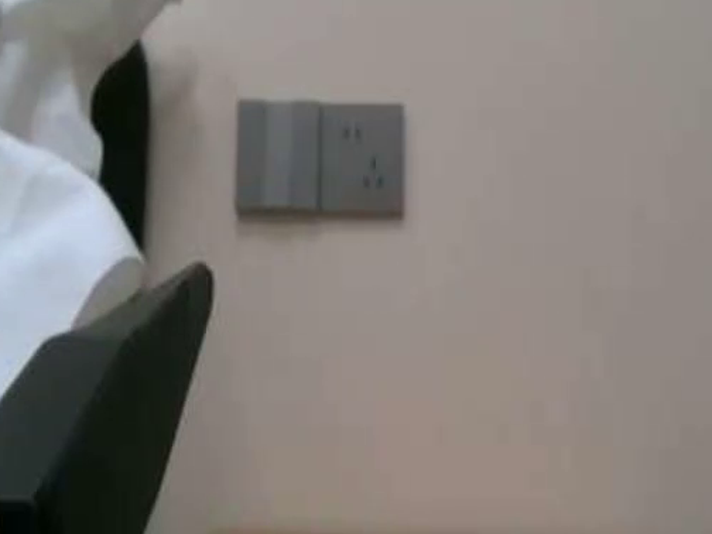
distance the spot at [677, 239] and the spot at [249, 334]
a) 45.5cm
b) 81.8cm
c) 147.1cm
a
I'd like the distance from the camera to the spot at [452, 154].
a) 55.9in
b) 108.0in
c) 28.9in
c
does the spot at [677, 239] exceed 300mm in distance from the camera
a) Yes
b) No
a
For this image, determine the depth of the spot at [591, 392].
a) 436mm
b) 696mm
b
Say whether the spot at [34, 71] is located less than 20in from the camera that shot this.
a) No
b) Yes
a
